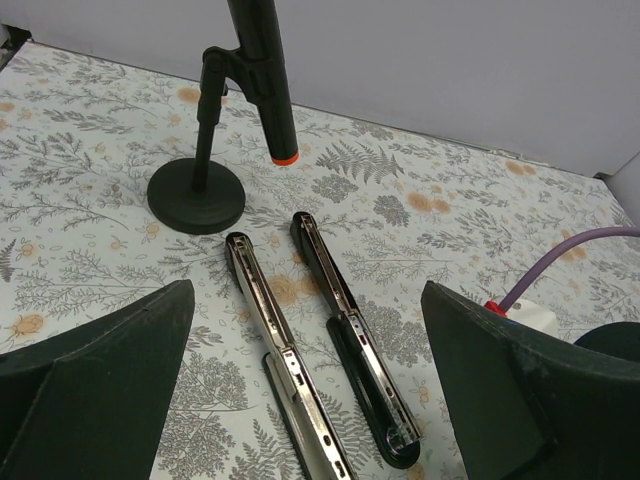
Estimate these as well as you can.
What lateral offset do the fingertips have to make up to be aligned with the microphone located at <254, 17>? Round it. Around 5 centimeters left.
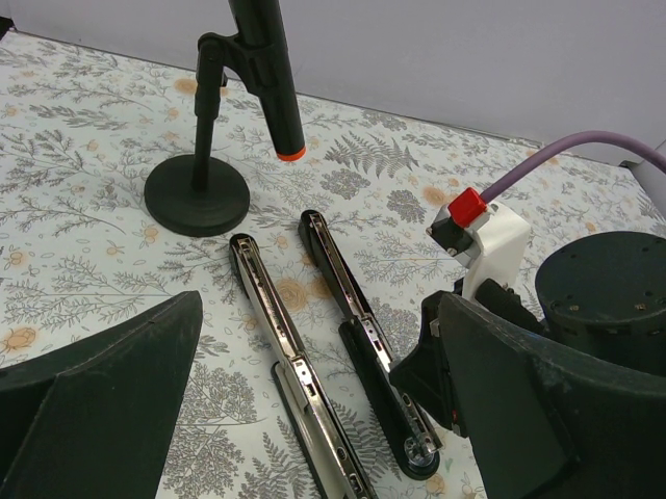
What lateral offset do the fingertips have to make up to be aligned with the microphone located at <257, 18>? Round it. Around 5 centimeters left.
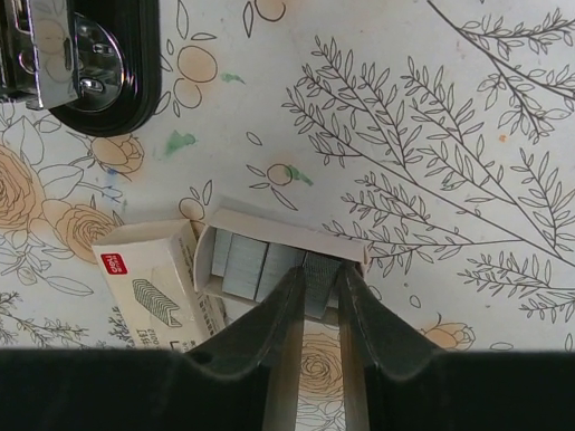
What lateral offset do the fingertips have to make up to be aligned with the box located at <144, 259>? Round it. Around 6 centimeters left.
